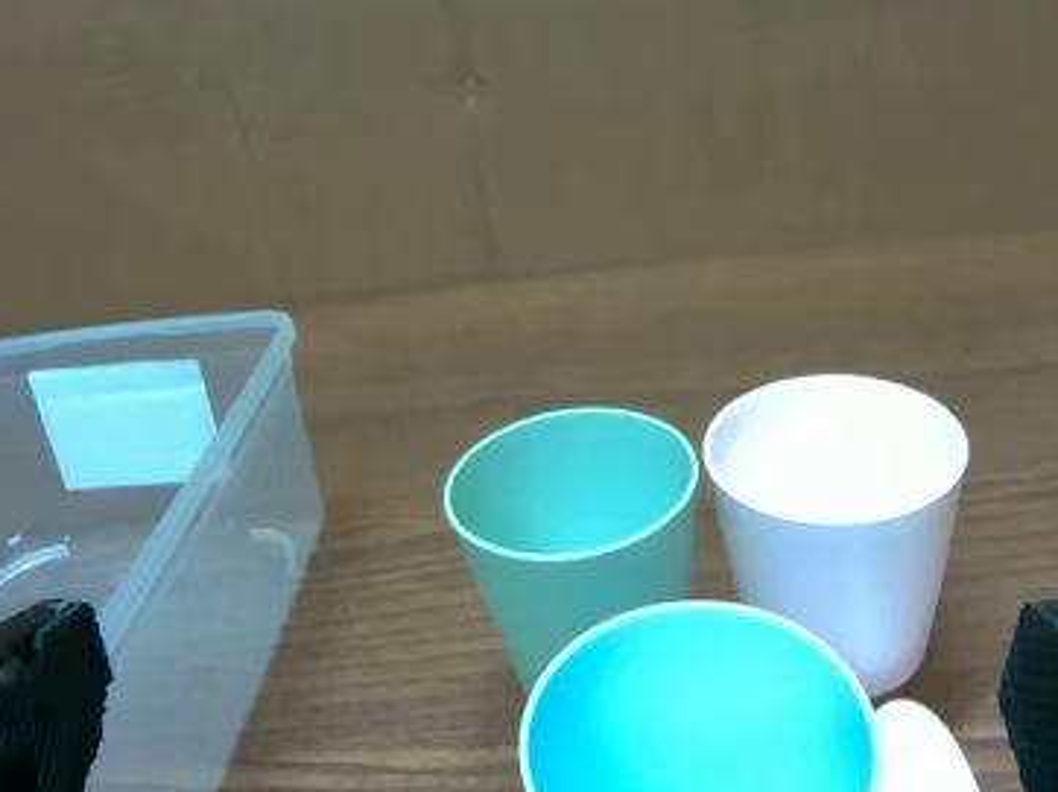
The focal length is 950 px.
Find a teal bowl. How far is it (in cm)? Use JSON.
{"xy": [697, 737], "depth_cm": 24.2}
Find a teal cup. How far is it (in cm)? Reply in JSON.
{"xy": [571, 489], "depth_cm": 33.2}
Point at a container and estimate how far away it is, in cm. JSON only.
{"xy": [71, 463], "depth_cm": 43.0}
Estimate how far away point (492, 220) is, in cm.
62.2
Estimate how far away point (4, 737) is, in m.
0.079
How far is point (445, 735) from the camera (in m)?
0.315
